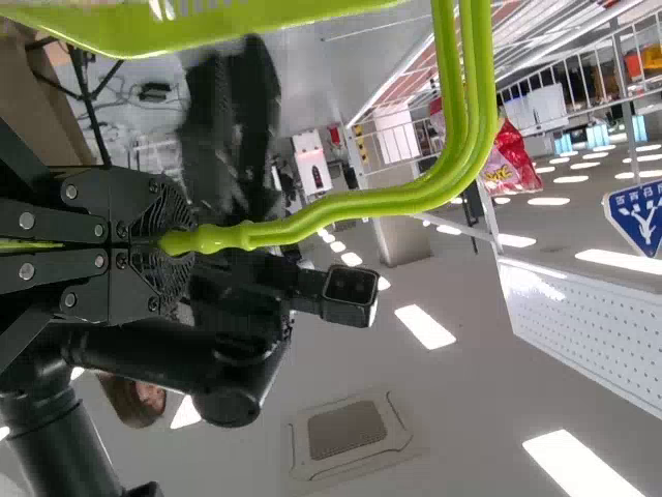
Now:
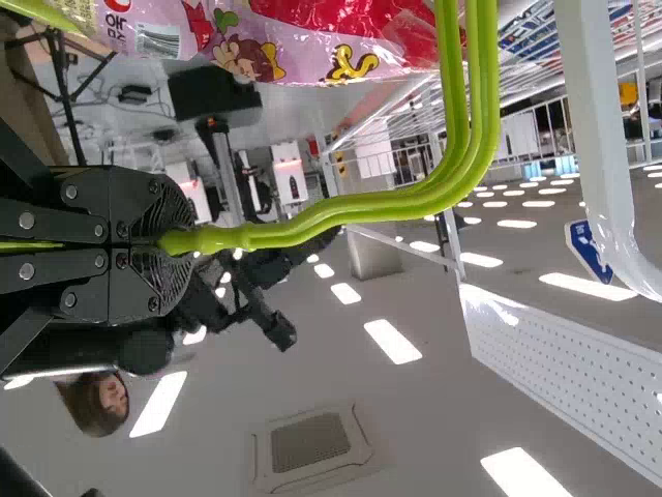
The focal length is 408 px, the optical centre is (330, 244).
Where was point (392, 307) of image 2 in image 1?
[424, 292]
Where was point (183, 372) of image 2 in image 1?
hidden
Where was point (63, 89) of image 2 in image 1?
[84, 88]
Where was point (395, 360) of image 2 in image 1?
[428, 345]
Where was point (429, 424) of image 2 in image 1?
[467, 408]
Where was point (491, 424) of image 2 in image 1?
[532, 406]
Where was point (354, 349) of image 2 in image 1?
[386, 336]
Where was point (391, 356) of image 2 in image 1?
[423, 341]
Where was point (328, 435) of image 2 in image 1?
[364, 422]
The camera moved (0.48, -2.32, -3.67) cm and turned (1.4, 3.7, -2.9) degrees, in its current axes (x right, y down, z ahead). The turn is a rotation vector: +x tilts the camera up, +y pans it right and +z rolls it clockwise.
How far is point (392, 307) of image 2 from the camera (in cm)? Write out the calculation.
Same point in image 1: (424, 292)
Lens distortion: small
Corrected for the turn = (424, 292) rotated by (-1.4, -3.7, 2.9) degrees = (394, 305)
Parallax in x = 394 - 392 = 2 px, too small to triangulate
Depth by eye ≈ 524.3 cm
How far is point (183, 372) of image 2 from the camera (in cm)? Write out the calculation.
Same point in image 1: hidden, so can't triangulate
Depth by eye ≈ 453.5 cm
